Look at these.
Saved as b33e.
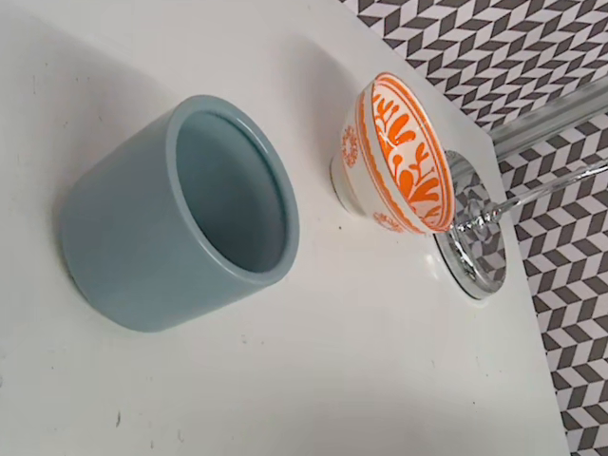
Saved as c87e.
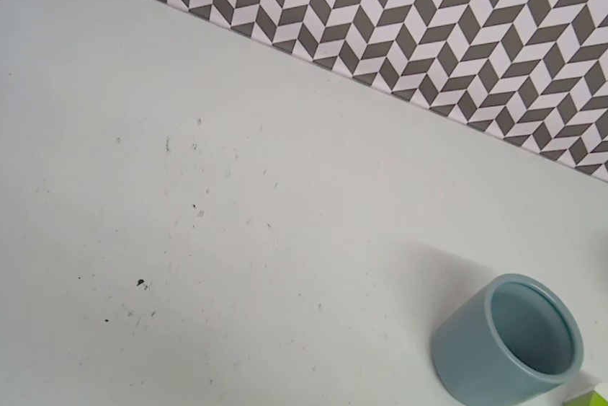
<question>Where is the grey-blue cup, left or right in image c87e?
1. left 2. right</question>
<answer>2.</answer>
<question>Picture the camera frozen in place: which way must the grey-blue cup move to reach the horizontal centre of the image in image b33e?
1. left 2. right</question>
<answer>2.</answer>
